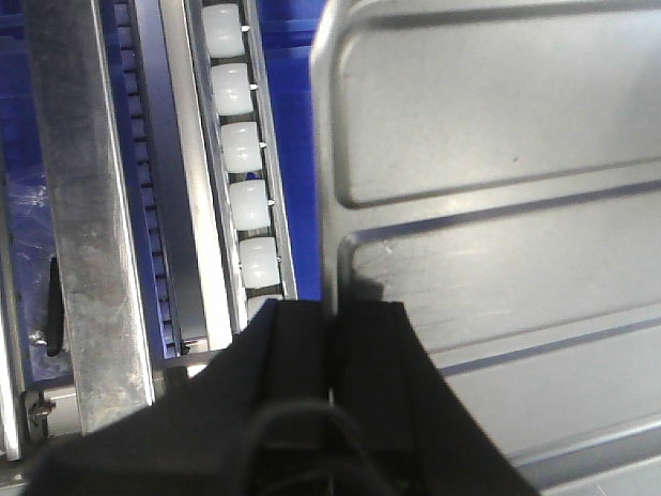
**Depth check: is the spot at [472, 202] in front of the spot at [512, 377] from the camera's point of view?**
yes

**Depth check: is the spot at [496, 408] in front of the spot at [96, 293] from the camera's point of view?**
yes

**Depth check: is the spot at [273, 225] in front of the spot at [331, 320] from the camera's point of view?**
no

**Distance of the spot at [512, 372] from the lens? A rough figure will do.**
16cm

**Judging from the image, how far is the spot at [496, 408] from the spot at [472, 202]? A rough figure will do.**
7cm

